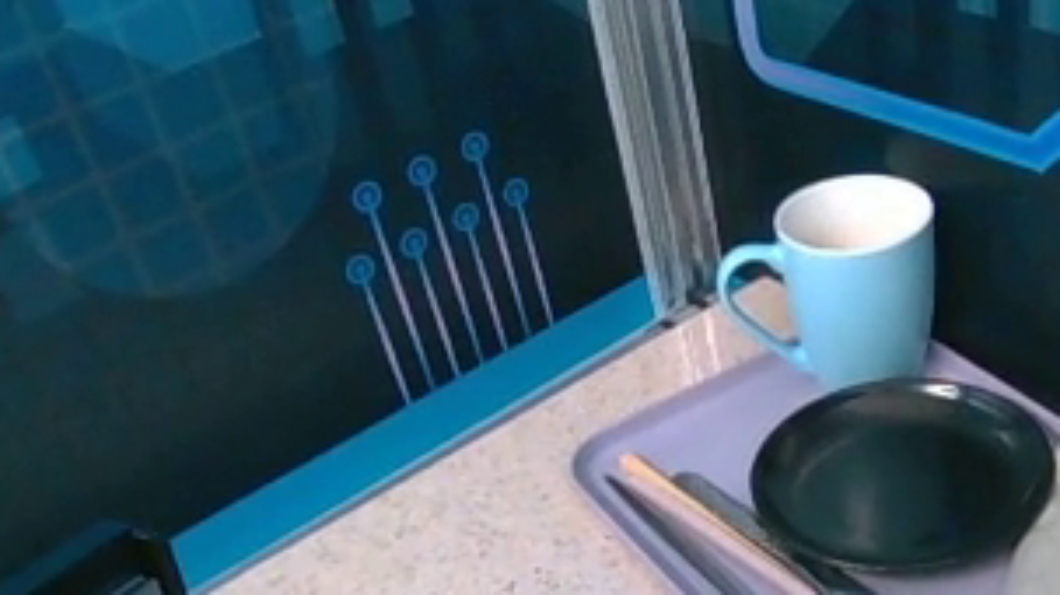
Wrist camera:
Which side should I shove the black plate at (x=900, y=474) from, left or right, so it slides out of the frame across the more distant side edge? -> Right
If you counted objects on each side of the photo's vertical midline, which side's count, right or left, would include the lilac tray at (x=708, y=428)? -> Right
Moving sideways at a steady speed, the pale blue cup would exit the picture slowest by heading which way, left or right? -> Left
